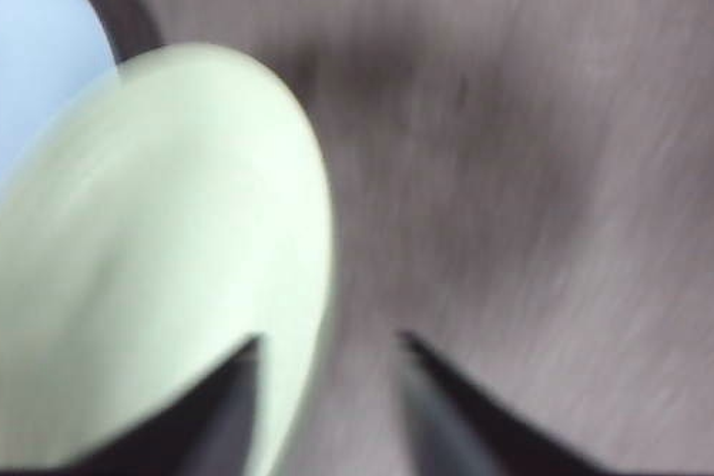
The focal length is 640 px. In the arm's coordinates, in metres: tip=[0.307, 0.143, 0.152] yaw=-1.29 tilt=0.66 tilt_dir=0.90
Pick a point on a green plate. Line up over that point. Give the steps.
Green plate: pixel (160, 234)
Spot straight below the gripper: (472, 336)
Error right in the picture ≈ -0.104 m
Error up in the picture ≈ 0.037 m
Picture right, in the arm's axes = (cos(yaw), sin(yaw)) = (cos(-1.29), sin(-1.29)) = (0.277, -0.961)
Picture up, in the arm's axes = (-sin(yaw), cos(yaw)) = (0.961, 0.277)
Move = error right × picture right + error up × picture up = -0.104 × (0.277, -0.961) + 0.037 × (0.961, 0.277) = (0.007, 0.110) m
Target = tip + move = (0.307, 0.143) + (0.007, 0.110) = (0.314, 0.253) m
Length of the move = √(0.007² + 0.110²) = 0.110 m
Lined up before moving (within 0.02 m)? 0.110 ≥ 0.02, so no
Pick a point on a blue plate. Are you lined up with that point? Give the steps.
Blue plate: pixel (2, 40)
Spot straight below the gripper: (472, 336)
Error right in the picture ≈ -0.272 m
Error up in the picture ≈ 0.168 m
Picture right, in the arm's axes = (cos(yaw), sin(yaw)) = (cos(-1.29), sin(-1.29)) = (0.277, -0.961)
Picture up, in the arm's axes = (-sin(yaw), cos(yaw)) = (0.961, 0.277)
Move = error right × picture right + error up × picture up = -0.272 × (0.277, -0.961) + 0.168 × (0.961, 0.277) = (0.086, 0.308) m
Target = tip + move = (0.307, 0.143) + (0.086, 0.308) = (0.393, 0.451) m
Length of the move = √(0.086² + 0.308²) = 0.320 m
Lined up (within 0.02 m)? 0.320 ≥ 0.02, so no
